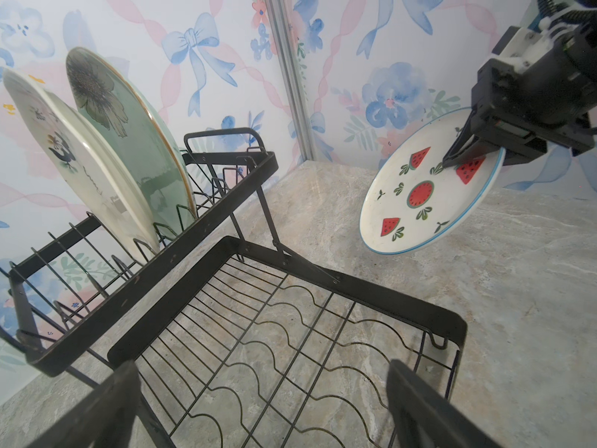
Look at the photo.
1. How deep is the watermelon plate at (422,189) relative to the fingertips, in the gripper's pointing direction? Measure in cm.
26.6 centimeters
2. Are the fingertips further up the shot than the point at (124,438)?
yes
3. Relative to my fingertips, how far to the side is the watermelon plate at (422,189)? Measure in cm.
22.2 centimeters to the right
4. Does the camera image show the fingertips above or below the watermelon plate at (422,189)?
below
